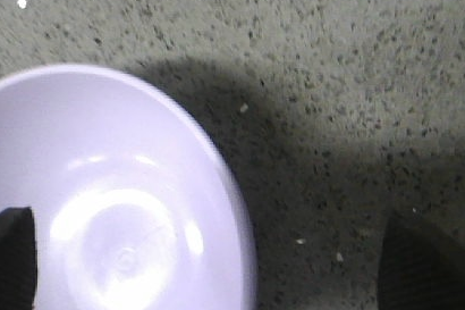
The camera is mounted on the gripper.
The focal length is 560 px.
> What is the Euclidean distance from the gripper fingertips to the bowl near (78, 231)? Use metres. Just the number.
0.112
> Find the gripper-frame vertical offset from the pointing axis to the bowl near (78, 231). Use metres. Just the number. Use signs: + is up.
-0.050
